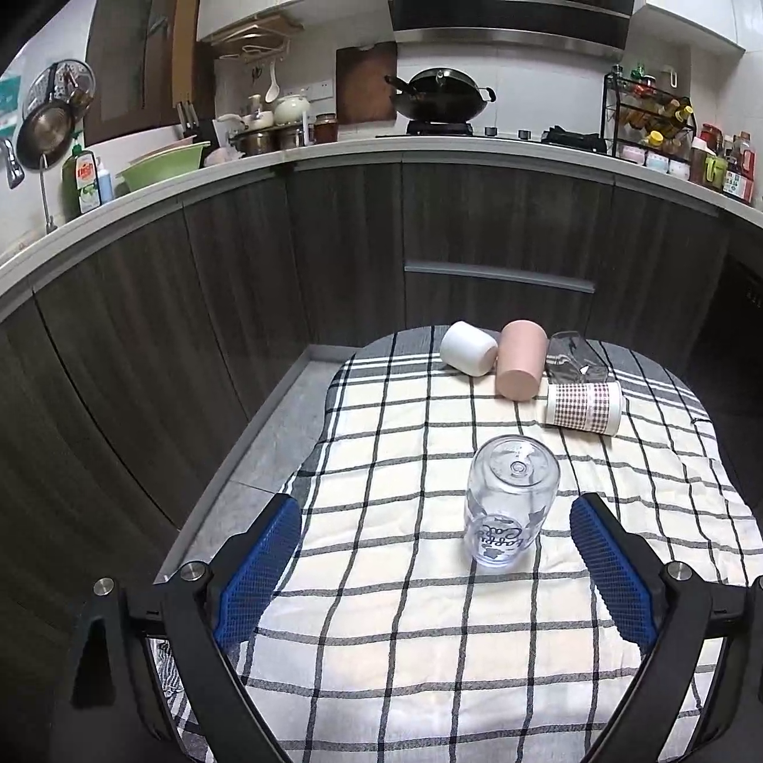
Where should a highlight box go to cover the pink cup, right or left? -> right
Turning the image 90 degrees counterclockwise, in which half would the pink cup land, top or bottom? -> top
